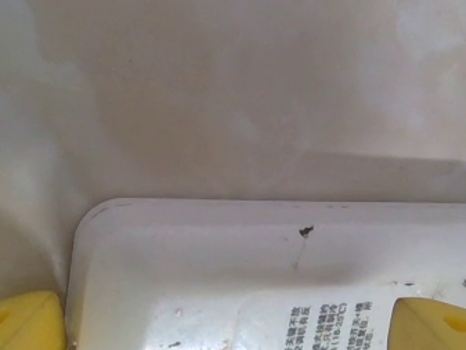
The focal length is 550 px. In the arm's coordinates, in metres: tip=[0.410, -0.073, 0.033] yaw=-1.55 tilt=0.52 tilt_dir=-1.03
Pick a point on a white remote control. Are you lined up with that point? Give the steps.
White remote control: pixel (205, 258)
Spot straight below the gripper: (227, 322)
Offset right in the image ≈ -0.004 m
Offset up in the image ≈ 0.012 m
Image right, in the arm's axes = (cos(yaw), sin(yaw)) = (cos(-1.55), sin(-1.55)) = (0.021, -1.000)
Image up, in the arm's axes = (-sin(yaw), cos(yaw)) = (1.000, 0.021)
Move = offset right × image right + offset up × image up = -0.004 × (0.021, -1.000) + 0.012 × (1.000, 0.021) = (0.012, 0.004) m
New position = tip + move = (0.410, -0.073) + (0.012, 0.004) = (0.422, -0.069) m
Length of the move = √(0.012² + 0.004²) = 0.013 m
Lined up (within 0.02 m)? 0.013 < 0.02, so yes
